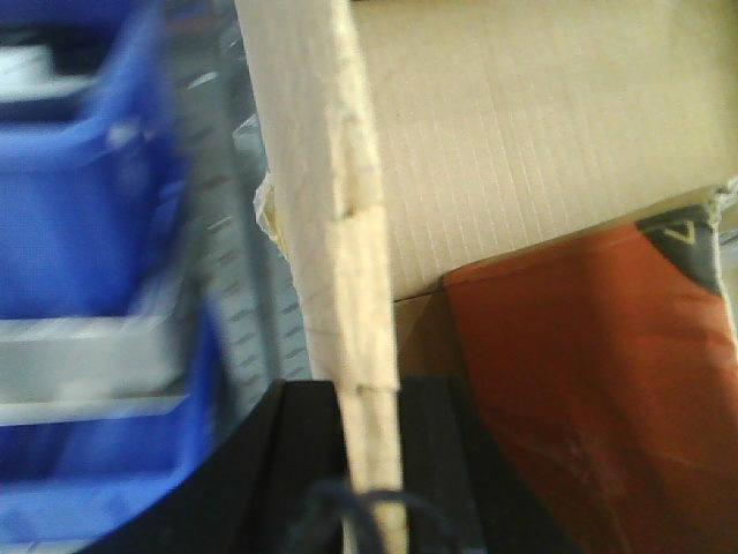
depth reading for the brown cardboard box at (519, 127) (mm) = 294
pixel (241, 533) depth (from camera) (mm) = 68
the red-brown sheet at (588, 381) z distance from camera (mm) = 183
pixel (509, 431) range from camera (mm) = 250
